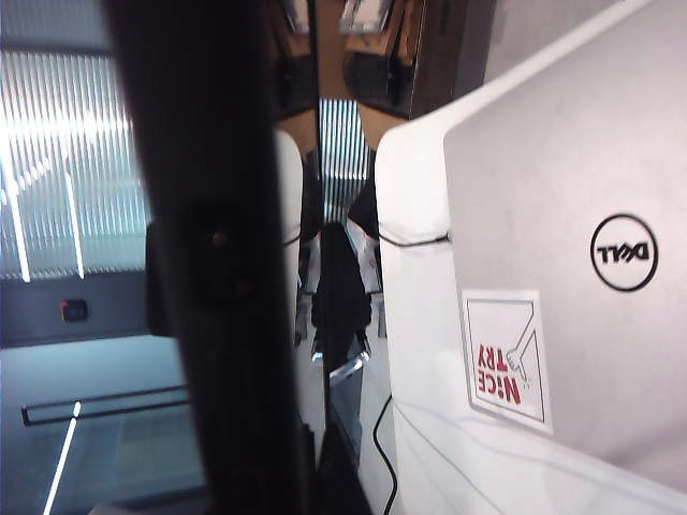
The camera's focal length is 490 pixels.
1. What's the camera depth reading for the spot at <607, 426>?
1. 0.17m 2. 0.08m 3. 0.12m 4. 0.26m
4
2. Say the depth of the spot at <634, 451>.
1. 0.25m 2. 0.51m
1
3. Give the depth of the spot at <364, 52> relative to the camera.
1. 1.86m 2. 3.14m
1
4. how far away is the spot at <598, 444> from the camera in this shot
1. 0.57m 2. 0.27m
2
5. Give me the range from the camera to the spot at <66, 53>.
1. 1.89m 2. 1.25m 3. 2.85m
1
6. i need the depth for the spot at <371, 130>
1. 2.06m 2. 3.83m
1
